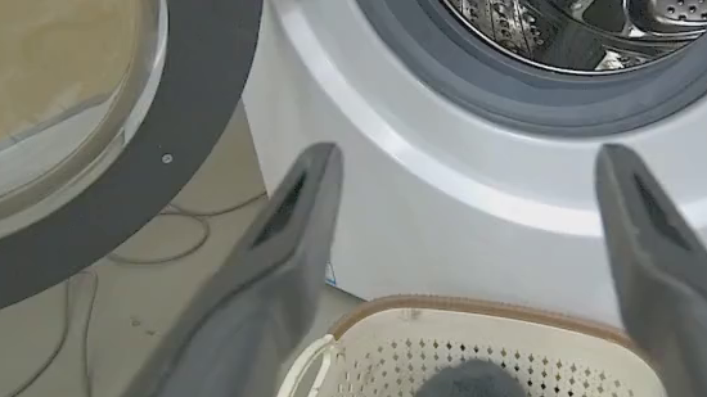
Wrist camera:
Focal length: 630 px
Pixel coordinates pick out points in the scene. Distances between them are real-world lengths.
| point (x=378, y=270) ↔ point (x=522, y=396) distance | 20.8 cm. |
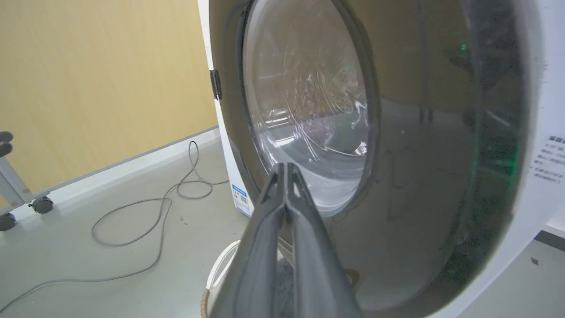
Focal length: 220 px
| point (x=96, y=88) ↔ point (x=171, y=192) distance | 48.1 cm. |
